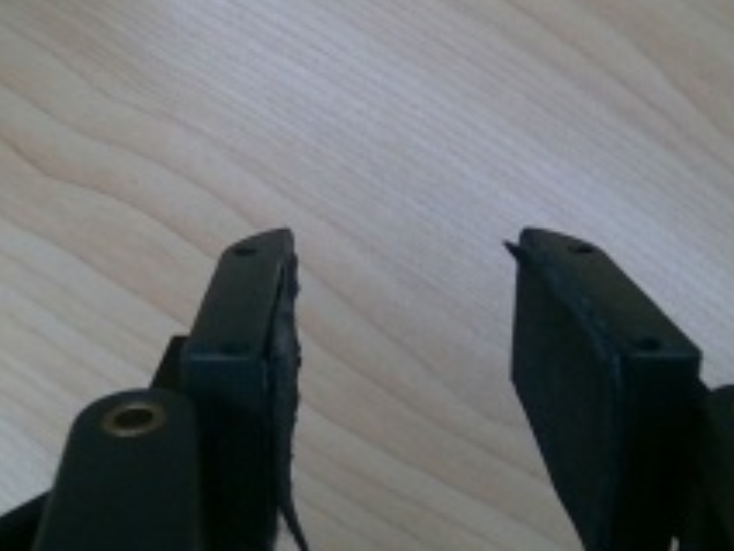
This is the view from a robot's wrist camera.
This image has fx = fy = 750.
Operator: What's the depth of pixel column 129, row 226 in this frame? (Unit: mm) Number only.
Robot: 194
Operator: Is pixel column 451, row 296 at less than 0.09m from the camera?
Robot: No
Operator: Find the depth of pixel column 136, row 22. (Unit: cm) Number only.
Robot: 20.7
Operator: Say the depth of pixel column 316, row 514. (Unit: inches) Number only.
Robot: 7.1
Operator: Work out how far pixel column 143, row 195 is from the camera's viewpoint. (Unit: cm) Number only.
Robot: 19.6
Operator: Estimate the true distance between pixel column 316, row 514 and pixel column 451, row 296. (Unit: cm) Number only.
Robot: 6.3
